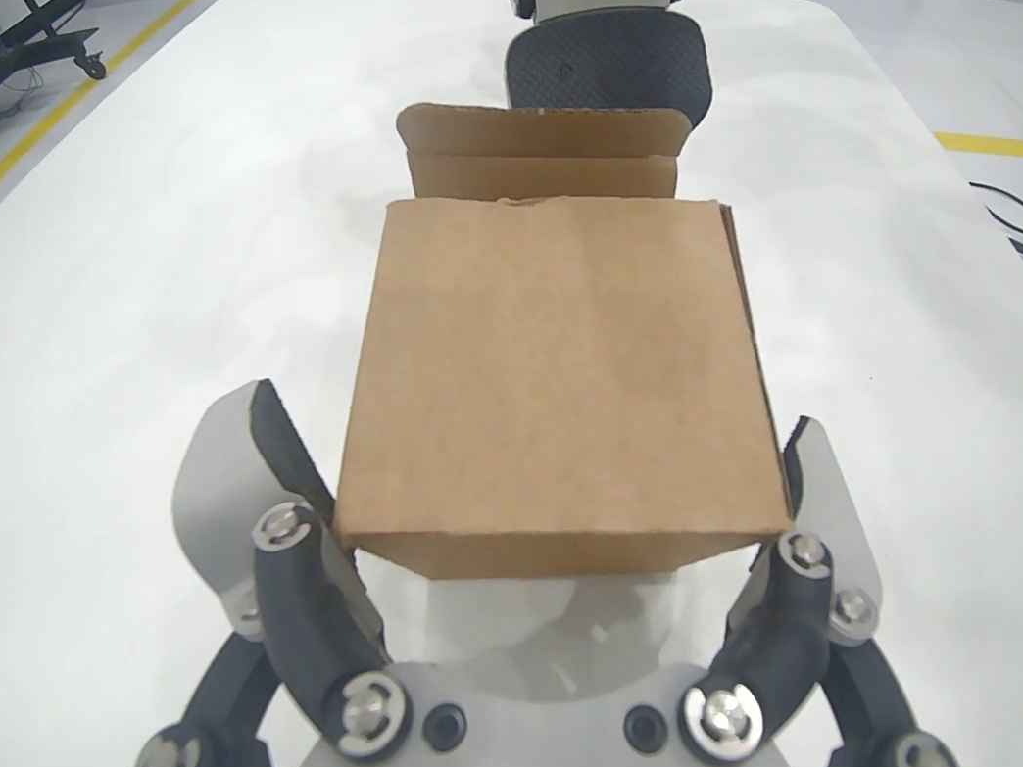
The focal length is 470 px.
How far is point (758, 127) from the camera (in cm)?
30.6
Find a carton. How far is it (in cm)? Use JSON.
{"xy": [560, 382], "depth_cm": 9.4}
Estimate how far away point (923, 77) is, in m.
1.53
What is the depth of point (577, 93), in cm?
12.7
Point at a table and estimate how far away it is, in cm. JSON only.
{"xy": [146, 263], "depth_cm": 22.4}
